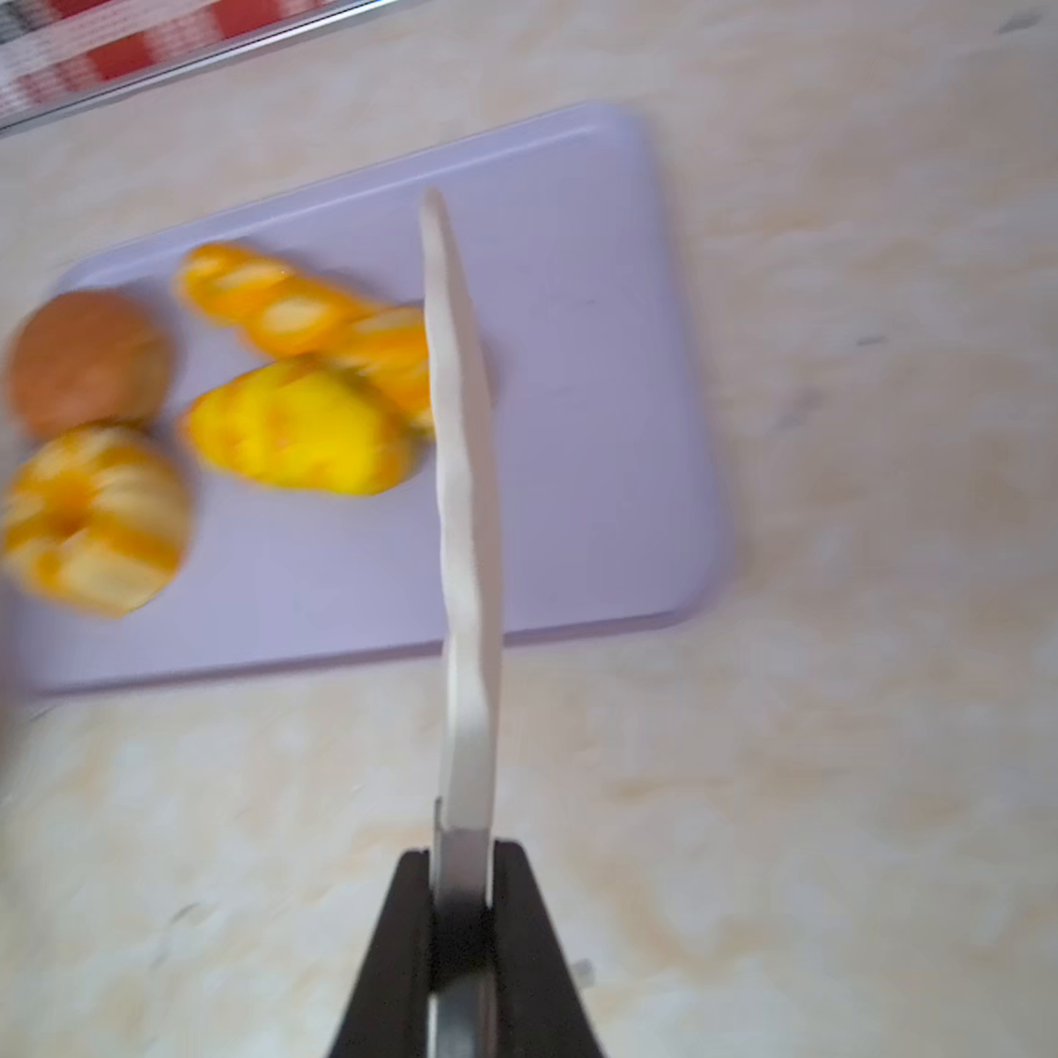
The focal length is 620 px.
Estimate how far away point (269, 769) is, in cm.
29.2
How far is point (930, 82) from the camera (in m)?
0.30
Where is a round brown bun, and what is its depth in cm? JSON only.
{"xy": [86, 370], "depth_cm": 32.9}
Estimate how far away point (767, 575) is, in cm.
25.8
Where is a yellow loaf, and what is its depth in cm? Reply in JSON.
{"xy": [98, 523], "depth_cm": 29.7}
